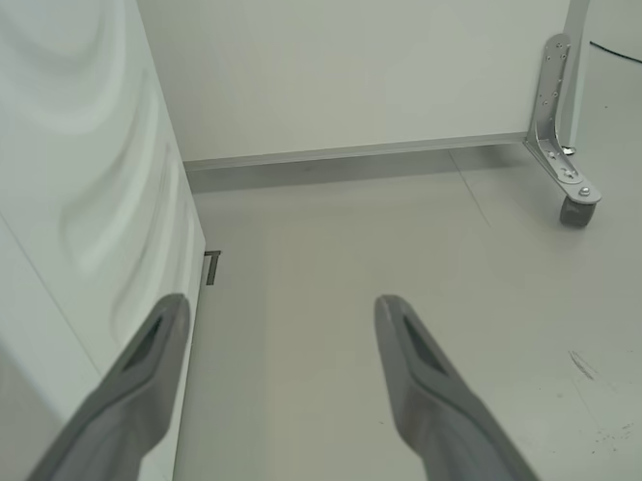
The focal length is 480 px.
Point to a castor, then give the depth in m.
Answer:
(576,208), 0.719 m

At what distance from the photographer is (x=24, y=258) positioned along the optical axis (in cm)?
24.0

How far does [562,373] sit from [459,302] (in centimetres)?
14.1

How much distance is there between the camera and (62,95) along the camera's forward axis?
30.5 cm

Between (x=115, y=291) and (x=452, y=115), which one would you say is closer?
(x=115, y=291)

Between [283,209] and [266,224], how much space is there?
46 millimetres

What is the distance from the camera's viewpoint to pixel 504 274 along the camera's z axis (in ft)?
2.20

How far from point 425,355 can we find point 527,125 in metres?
0.82

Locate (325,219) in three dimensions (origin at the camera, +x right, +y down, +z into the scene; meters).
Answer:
(0.007, -0.034, 0.790)

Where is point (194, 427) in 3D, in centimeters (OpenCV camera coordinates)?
(-13.7, 20.4, 49.6)

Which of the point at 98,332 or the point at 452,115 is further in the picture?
the point at 452,115

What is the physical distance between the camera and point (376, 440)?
1.583 feet

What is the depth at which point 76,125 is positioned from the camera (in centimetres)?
32.0

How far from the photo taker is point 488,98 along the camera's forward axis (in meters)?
0.79

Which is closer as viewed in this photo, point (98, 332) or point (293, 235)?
point (98, 332)

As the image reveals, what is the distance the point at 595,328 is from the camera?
0.59 m

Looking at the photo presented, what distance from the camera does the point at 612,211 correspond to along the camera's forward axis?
768mm

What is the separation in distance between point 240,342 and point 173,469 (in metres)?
0.18
